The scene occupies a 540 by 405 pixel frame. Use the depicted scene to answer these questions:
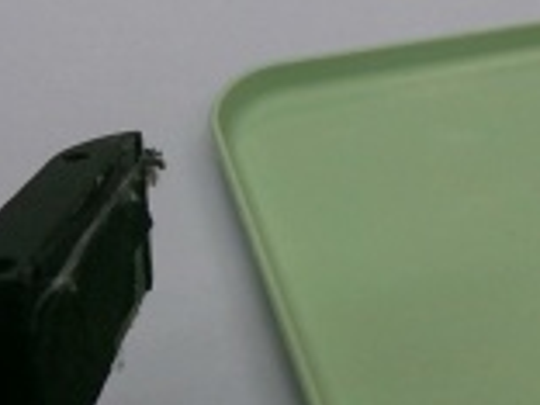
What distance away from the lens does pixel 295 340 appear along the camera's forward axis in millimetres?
208

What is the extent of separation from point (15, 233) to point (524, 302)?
0.596ft

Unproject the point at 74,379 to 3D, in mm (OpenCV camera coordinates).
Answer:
(-20, 18, 82)

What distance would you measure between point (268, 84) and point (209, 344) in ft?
0.363

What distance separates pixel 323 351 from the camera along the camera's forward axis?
0.708ft

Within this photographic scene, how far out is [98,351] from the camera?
0.287 ft

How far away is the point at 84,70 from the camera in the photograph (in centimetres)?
30.8

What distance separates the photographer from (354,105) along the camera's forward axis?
0.290m

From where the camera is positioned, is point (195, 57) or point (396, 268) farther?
point (195, 57)

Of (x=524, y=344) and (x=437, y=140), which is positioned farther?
(x=437, y=140)

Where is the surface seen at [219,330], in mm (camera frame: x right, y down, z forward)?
(-14, 36, 224)

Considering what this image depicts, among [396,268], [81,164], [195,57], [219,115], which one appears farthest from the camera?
[195,57]

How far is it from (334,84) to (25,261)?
234mm

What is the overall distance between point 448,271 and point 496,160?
0.186ft

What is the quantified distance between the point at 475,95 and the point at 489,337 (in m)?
0.114

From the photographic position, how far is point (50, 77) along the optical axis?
1.001 ft

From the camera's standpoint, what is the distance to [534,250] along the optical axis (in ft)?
0.788

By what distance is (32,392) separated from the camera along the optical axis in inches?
2.93

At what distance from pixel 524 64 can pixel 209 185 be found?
146 mm

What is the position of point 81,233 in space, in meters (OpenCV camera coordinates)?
(-0.020, 0.003, 0.083)

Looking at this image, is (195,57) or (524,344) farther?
(195,57)

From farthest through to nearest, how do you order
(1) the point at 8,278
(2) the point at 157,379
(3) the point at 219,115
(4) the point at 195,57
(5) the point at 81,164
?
(4) the point at 195,57 > (3) the point at 219,115 > (2) the point at 157,379 > (5) the point at 81,164 > (1) the point at 8,278

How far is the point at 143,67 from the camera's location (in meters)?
0.311
